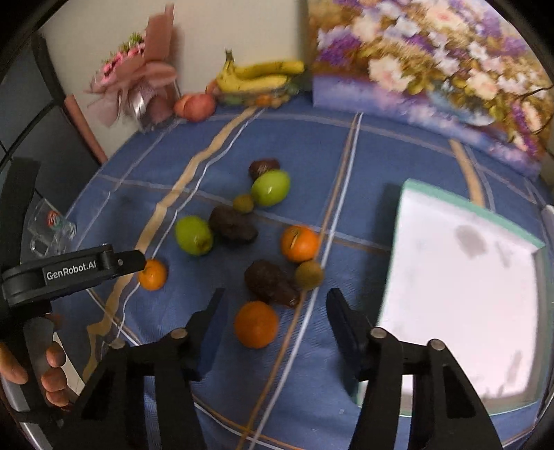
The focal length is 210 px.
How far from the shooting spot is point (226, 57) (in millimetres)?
361

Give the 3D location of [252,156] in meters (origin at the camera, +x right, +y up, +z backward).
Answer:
(-0.035, 0.122, -0.302)

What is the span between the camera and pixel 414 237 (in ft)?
0.635

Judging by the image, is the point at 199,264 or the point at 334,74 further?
the point at 334,74

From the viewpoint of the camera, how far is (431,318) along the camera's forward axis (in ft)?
0.488

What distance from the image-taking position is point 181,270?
22.0cm

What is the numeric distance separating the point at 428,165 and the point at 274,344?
0.311 meters

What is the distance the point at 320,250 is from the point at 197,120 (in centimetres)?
41.2

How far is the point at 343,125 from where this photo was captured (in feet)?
1.038

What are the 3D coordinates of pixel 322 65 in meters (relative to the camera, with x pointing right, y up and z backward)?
(0.088, 0.327, -0.299)

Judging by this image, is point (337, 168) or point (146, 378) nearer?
point (146, 378)

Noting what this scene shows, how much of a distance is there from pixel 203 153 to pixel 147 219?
0.146m

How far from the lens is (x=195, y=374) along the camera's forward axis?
6.1 cm

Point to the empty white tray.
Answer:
(461, 277)

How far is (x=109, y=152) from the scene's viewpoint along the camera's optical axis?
1013 mm

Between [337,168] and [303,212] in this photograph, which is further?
[337,168]

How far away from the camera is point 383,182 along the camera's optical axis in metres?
0.238

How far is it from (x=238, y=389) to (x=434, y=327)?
186mm
